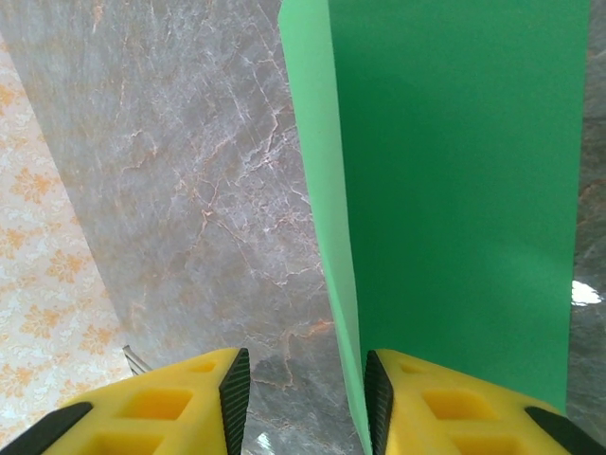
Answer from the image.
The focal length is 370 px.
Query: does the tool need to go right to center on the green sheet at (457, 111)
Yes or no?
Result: Yes
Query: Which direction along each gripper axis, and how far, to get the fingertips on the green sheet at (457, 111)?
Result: 4.2 cm to the right / 5.6 cm up / 3.8 cm forward
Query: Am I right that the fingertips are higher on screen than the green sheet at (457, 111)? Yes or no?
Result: No
